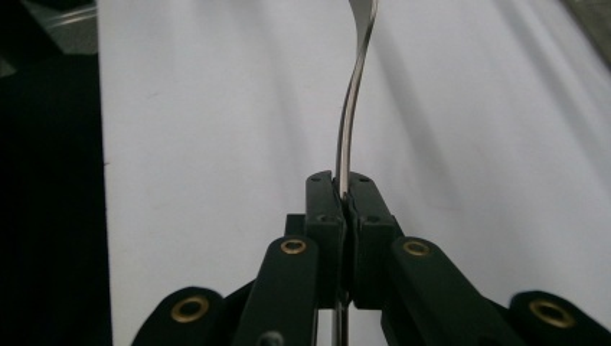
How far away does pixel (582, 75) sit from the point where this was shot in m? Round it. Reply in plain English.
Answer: Pixel (582, 75) sits about 0.16 meters away.
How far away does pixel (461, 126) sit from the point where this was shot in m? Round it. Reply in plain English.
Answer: Pixel (461, 126) sits about 0.15 meters away.
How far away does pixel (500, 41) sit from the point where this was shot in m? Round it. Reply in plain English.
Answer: Pixel (500, 41) sits about 0.17 meters away.
